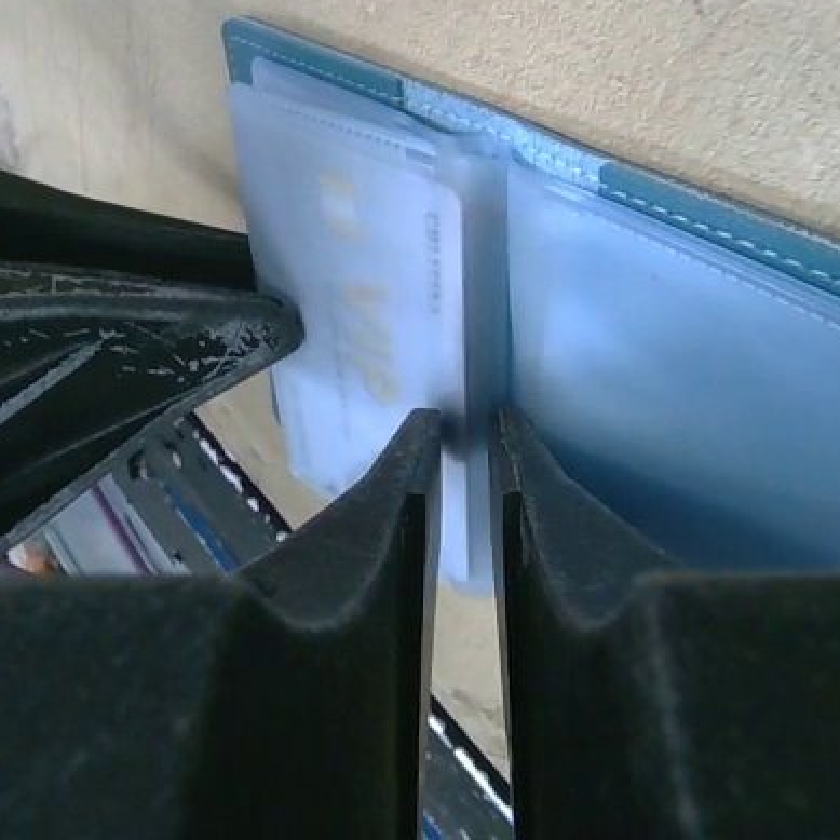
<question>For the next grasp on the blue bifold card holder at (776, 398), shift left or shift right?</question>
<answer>Pretty sure it's right.</answer>
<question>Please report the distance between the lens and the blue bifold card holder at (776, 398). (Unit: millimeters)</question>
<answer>I'd say 99 mm.</answer>
